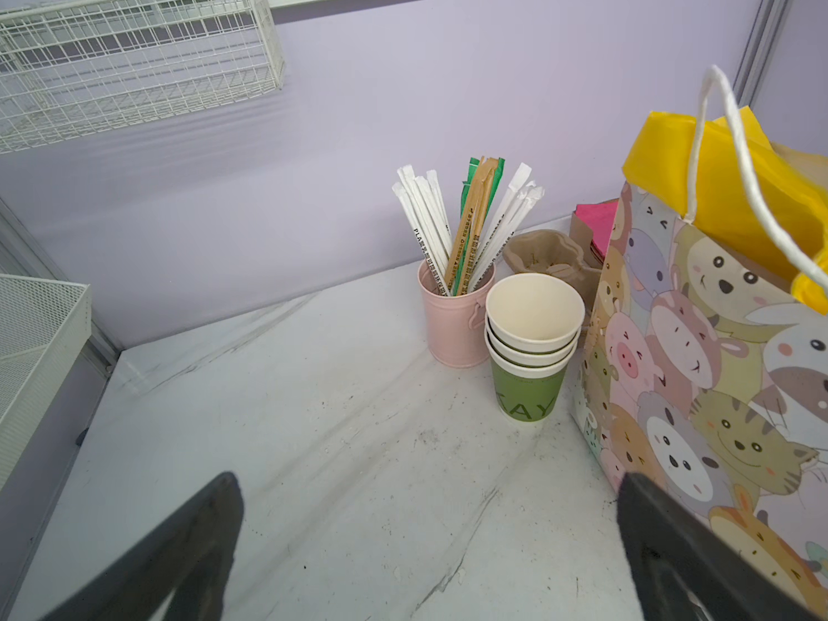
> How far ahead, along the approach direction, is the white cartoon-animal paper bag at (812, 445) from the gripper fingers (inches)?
2.0
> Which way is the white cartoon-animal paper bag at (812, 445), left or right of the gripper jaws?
right
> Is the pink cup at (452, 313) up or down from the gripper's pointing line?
down
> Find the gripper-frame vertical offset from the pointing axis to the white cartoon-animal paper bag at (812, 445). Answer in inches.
1.6 down
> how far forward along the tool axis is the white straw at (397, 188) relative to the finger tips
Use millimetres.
389
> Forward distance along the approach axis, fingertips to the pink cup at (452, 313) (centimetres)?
30.6
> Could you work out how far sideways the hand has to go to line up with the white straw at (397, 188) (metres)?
0.037 to the left
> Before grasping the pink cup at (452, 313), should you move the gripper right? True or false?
True
